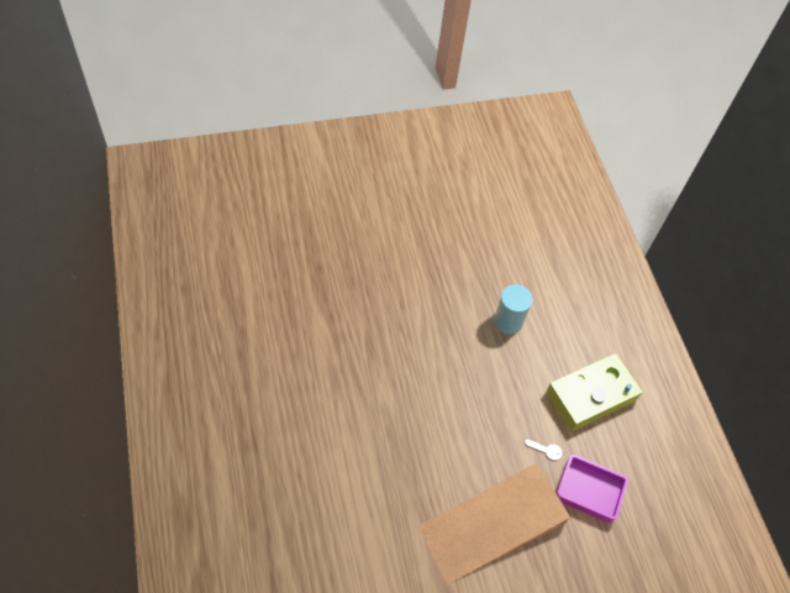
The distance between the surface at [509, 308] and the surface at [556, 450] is 0.194 m.
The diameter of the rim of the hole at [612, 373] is 0.019 m.
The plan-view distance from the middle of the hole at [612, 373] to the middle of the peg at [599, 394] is 0.042 m.
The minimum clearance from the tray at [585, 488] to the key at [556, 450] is 0.010 m.
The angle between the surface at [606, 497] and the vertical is 90°.
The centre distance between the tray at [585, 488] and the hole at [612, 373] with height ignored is 0.158 m.
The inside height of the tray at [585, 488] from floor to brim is 0.015 m.
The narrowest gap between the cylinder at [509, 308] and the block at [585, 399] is 0.094 m.
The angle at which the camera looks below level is 58°.
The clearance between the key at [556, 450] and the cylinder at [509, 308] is 0.158 m.
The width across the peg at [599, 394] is 0.019 m.
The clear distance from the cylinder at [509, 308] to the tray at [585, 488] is 0.191 m.
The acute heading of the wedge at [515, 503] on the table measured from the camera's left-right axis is 27°.
